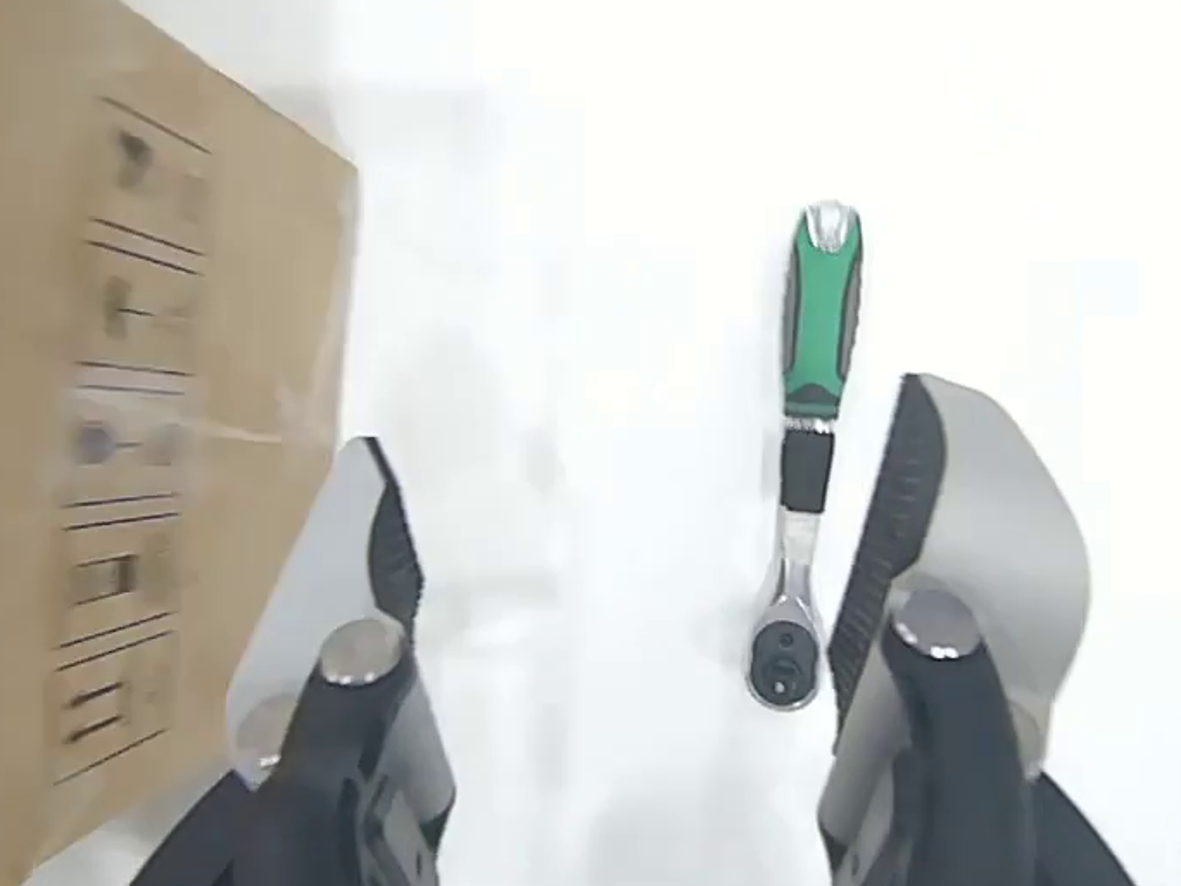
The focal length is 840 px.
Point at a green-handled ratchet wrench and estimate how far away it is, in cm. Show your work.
Location: (829, 237)
Edge pixels: (777, 709), (832, 202)
Apparent size = √((832 - 777)² + (709 - 202)²) = 510 px
Real size ≈ 19.8 cm
Depth = focal length × real size / apparent size = 840 × 19.8 / 510 = 32.6 cm
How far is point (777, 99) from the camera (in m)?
0.349
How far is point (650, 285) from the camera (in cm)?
35.5
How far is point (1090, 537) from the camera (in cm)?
34.3
